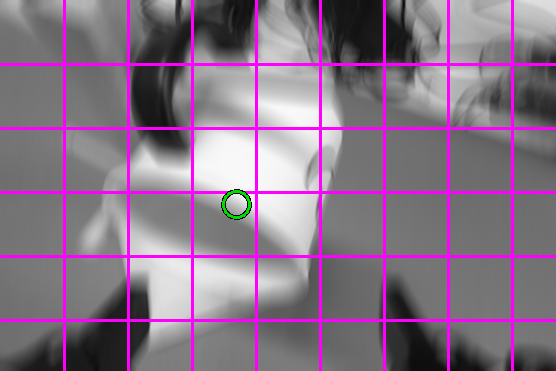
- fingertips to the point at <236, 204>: 51 mm
